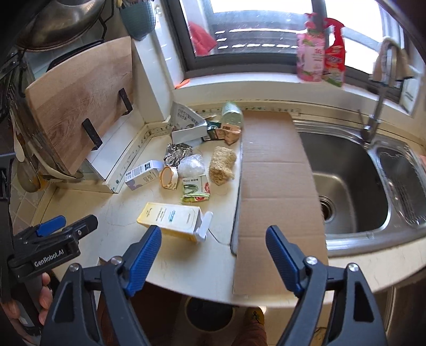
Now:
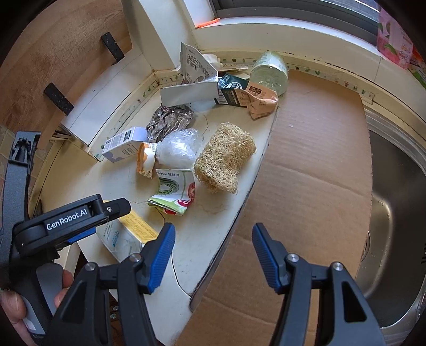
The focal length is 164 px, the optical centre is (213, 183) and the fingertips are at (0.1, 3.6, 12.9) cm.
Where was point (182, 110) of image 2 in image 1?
[183, 147]
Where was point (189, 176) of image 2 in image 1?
[204, 179]
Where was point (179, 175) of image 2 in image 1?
[198, 179]
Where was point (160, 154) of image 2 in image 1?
[184, 169]
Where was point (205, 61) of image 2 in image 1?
[193, 113]
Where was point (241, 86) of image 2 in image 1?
[217, 127]
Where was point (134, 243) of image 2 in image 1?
[191, 211]
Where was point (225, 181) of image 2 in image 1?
[228, 171]
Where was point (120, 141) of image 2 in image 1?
[142, 170]
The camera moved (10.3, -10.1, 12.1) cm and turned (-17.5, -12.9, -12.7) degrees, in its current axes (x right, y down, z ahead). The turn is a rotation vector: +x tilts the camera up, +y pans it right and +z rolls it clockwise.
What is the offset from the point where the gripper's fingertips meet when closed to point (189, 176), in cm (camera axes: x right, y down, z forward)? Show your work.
Same point in image 1: (204, 179)
Lens distortion: small
With the camera's turn undone = (204, 179) rotated by (17.5, 12.9, 12.7) degrees = (249, 129)
Shift in x = 249 − 189 = 60 px
Pixels from centre = 249 − 213 = 36 px
Depth = (focal length × move right − pixels from centre × move ahead) / shift = (164 × 10.3 − 36 × 12.1) / 60 = (1689.2 − 435.6) / 60 = 1253.6 / 60 = 20.9 cm
Right of the camera = (x − centre x) × depth / focal length = (189 − 213) × 20.9 / 164 = -3.1 cm
Down from the camera = (y − centre y) × depth / focal length = (176 − 183) × 20.9 / 164 = -0.9 cm
Offset = (right, down, depth) − fingertips = (-3.1, -0.9, 20.9) − (0.1, 3.6, 12.9) = (-3.2, -4.5, 8.0) cm
Between the fingers? no
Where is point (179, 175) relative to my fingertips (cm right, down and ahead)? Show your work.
Same point in image 1: (198, 179)
Lens distortion: small
With the camera's turn undone = (198, 179) rotated by (17.5, 12.9, 12.7) degrees = (242, 128)
Shift in x = 242 − 179 = 63 px
Pixels from centre = 242 − 213 = 29 px
Depth = (focal length × move right − pixels from centre × move ahead) / shift = (164 × 10.3 − 29 × 12.1) / 63 = (1689.2 − 350.9) / 63 = 1338.3 / 63 = 21.2 cm
Right of the camera = (x − centre x) × depth / focal length = (179 − 213) × 21.2 / 164 = -4.4 cm
Down from the camera = (y − centre y) × depth / focal length = (175 − 183) × 21.2 / 164 = -1.0 cm
Offset = (right, down, depth) − fingertips = (-4.4, -1.0, 21.2) − (0.1, 3.6, 12.9) = (-4.5, -4.6, 8.3) cm
Between the fingers? no
